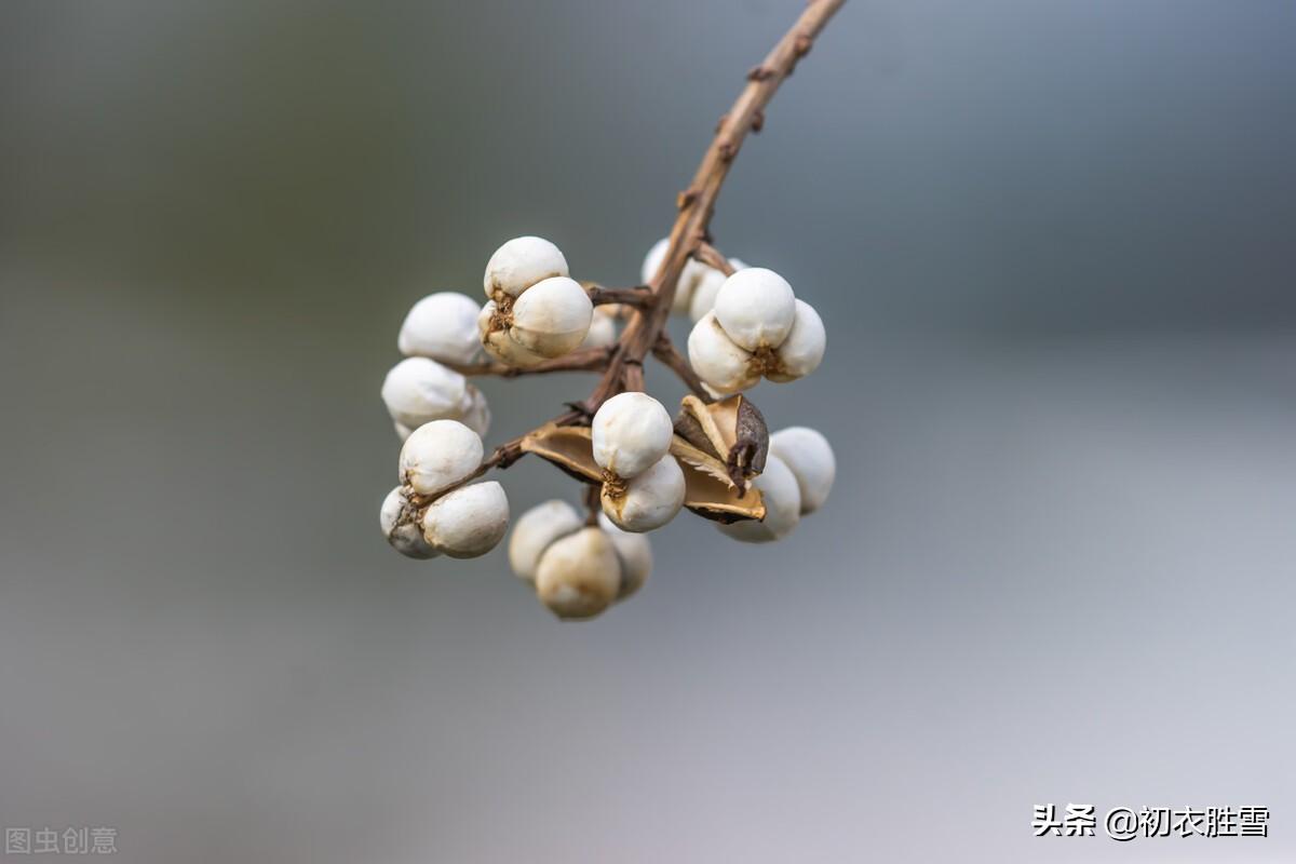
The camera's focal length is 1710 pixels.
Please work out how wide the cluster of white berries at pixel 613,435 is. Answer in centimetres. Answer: 3.6 centimetres.
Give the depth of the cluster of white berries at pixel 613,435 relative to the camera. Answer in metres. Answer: 0.139 metres.
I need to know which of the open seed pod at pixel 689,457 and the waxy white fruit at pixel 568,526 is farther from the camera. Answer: The waxy white fruit.
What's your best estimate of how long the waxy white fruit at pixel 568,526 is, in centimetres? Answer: 1.5 centimetres.
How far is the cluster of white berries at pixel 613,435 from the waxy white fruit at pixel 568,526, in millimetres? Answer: 38 millimetres.
